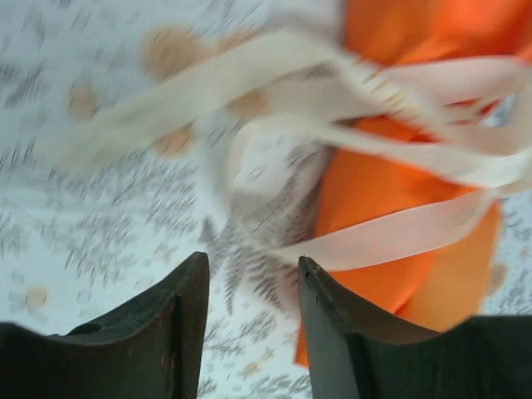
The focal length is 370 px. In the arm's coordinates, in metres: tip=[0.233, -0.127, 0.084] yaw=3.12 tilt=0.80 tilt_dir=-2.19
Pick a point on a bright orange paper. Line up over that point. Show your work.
Bright orange paper: at (435, 288)
Going straight down, the gripper lands at: (190, 222)
Gap right in the image ≈ 0.111 m
Gap up in the image ≈ -0.035 m
Image right, in the arm's axes = (cos(yaw), sin(yaw)) = (cos(3.12), sin(3.12)) = (-1.000, 0.022)
Image up, in the arm's axes = (-sin(yaw), cos(yaw)) = (-0.022, -1.000)
Move = gap right × image right + gap up × image up = 0.111 × (-1.000, 0.022) + (-0.035) × (-0.022, -1.000) = (-0.110, 0.037) m
Target = tip + move = (0.233, -0.127) + (-0.110, 0.037) = (0.123, -0.090) m
Distance to move = √((-0.110)² + 0.037²) = 0.116 m
Lined up before moving (within 0.02 m)? 0.116 ≥ 0.02, so no
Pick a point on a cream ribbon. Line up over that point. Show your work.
Cream ribbon: at (496, 159)
Going straight down, the gripper lands at: (190, 222)
Gap right in the image ≈ 0.119 m
Gap up in the image ≈ 0.038 m
Image right, in the arm's axes = (cos(yaw), sin(yaw)) = (cos(3.12), sin(3.12)) = (-1.000, 0.022)
Image up, in the arm's axes = (-sin(yaw), cos(yaw)) = (-0.022, -1.000)
Move = gap right × image right + gap up × image up = 0.119 × (-1.000, 0.022) + 0.038 × (-0.022, -1.000) = (-0.120, -0.035) m
Target = tip + move = (0.233, -0.127) + (-0.120, -0.035) = (0.113, -0.162) m
Distance to move = √((-0.120)² + (-0.035)²) = 0.125 m
Lined up before moving (within 0.02 m)? 0.125 ≥ 0.02, so no
